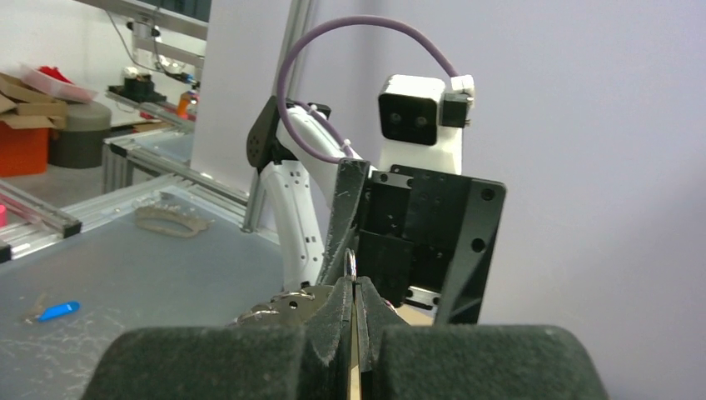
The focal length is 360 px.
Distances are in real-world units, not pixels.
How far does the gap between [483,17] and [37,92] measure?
2.544 meters

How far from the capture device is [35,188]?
78.38 inches

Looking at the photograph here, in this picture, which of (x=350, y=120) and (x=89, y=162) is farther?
(x=89, y=162)

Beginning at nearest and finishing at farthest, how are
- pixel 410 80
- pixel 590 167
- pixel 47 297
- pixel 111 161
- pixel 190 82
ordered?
1. pixel 410 80
2. pixel 47 297
3. pixel 590 167
4. pixel 111 161
5. pixel 190 82

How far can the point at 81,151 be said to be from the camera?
2.252m

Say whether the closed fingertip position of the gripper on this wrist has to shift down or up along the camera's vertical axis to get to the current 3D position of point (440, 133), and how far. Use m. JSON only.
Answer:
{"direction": "up", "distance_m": 0.075}

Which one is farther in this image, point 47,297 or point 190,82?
point 190,82

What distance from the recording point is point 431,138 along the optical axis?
0.820 feet

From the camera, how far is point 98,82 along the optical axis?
2.419 metres

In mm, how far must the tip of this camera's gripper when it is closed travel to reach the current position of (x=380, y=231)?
110

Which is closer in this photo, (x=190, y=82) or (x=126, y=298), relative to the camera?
(x=126, y=298)

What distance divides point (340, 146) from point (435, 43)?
32.8cm

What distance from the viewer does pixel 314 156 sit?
443 millimetres

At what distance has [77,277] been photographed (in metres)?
0.573

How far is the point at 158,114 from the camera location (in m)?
1.412

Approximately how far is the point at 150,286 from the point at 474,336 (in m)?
0.685

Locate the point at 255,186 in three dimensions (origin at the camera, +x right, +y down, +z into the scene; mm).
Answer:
(-235, -42, 813)

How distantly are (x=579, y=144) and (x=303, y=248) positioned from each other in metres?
0.502

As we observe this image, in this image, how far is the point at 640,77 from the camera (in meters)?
0.570

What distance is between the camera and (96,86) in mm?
2421

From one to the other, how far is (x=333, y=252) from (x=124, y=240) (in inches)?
24.93

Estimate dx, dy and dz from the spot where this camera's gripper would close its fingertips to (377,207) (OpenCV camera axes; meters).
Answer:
(0.014, -0.024, 0.110)

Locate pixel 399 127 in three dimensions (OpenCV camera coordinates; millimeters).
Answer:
(27, -53, 252)

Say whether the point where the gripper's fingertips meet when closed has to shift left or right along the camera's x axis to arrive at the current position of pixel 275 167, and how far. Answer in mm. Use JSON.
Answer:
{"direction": "left", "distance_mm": 123}

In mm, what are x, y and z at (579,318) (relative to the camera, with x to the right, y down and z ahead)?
(434, 225, 709)

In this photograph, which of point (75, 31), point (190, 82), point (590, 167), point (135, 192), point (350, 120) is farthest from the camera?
point (75, 31)

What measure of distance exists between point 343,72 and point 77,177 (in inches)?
89.90
